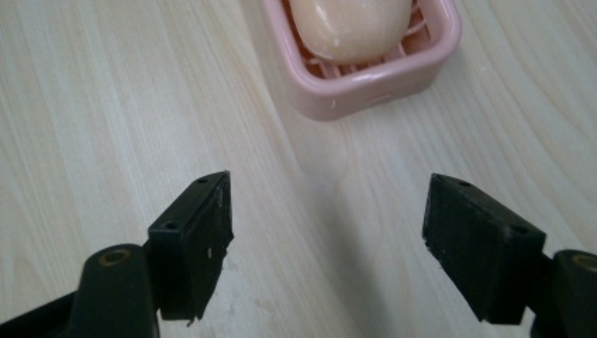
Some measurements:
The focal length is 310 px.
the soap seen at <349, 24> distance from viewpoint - 133 millimeters
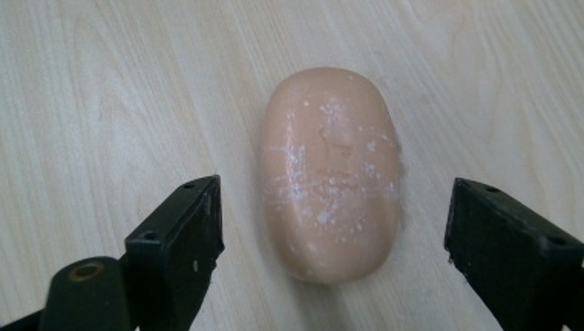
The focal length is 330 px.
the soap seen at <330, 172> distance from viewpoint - 131 millimeters
